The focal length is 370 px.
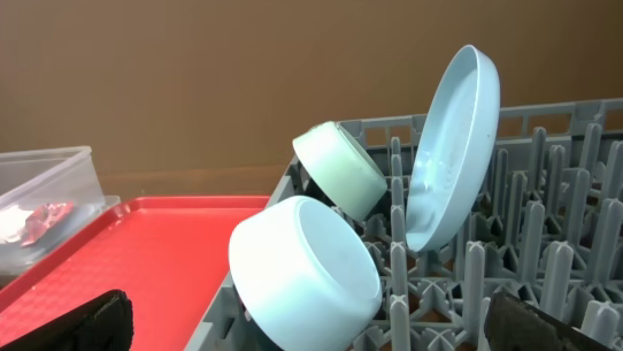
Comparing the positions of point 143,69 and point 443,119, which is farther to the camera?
point 143,69

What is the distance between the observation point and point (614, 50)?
50.1 centimetres

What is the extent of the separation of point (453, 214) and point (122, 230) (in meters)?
0.46

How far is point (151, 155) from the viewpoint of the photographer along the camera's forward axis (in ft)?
2.33

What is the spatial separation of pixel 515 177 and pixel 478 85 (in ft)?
0.48

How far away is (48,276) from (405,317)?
44.6 centimetres

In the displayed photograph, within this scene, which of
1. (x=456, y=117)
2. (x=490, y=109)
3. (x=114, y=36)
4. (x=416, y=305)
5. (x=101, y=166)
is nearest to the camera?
(x=490, y=109)

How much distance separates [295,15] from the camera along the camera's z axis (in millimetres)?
554

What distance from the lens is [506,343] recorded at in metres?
0.09

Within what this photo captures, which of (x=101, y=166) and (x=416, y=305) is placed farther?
(x=101, y=166)

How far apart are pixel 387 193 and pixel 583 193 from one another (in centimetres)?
18.4

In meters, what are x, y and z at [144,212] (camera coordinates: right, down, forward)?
(-0.259, 0.057, 0.575)

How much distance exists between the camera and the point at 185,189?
0.63 metres

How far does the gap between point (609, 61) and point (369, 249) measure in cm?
44.3

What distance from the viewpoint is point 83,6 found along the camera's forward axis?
606 mm

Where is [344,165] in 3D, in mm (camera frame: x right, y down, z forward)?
(32, -10, 361)

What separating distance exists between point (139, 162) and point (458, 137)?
0.60 meters

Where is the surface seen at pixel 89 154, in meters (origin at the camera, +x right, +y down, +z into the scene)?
(-0.338, -0.031, 0.560)

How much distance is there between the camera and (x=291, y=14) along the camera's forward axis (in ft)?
1.82

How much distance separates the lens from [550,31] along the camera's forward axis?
1.657 feet

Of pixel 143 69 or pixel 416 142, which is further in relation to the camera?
pixel 143 69

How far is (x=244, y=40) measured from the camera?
0.58 meters

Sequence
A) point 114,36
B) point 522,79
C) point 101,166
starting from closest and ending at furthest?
point 522,79 → point 114,36 → point 101,166
